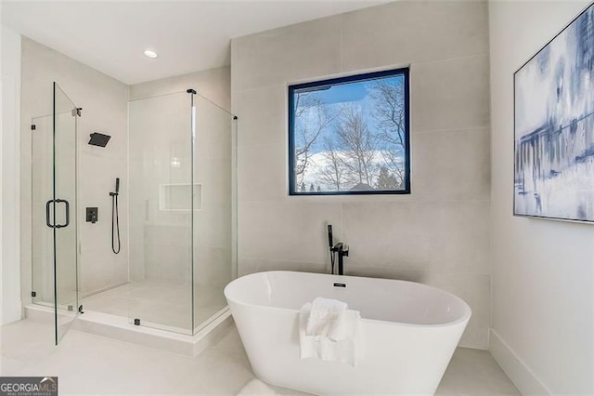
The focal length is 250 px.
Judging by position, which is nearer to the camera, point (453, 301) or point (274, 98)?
point (453, 301)

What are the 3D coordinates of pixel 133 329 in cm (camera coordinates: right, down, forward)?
(-132, 105, 202)

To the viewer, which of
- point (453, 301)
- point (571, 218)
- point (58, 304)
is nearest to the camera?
point (571, 218)

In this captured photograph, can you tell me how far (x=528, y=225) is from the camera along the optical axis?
1.49 m

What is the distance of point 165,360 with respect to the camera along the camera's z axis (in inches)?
71.3

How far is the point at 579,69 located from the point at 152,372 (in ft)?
9.34

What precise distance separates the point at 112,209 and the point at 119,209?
0.08 m

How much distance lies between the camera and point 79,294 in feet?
7.84

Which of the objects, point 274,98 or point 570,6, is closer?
point 570,6

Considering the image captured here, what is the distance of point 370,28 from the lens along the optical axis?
2.17 meters

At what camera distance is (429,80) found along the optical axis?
202 centimetres

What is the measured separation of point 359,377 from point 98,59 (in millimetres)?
4005

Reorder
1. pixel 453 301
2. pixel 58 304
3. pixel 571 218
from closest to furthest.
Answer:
pixel 571 218 → pixel 453 301 → pixel 58 304

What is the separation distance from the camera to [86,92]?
3.00m

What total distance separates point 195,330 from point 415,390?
5.24 feet

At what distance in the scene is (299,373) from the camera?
1461 mm

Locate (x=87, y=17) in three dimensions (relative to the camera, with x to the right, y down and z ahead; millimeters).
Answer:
(-1871, -1614, 2252)

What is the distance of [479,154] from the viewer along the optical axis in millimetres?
1924

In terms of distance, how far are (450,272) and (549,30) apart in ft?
5.27

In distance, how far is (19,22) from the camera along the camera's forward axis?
229cm

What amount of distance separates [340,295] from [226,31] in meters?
2.67

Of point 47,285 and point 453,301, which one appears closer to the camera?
point 453,301

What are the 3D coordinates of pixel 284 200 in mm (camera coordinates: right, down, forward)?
(-119, 22, 2395)
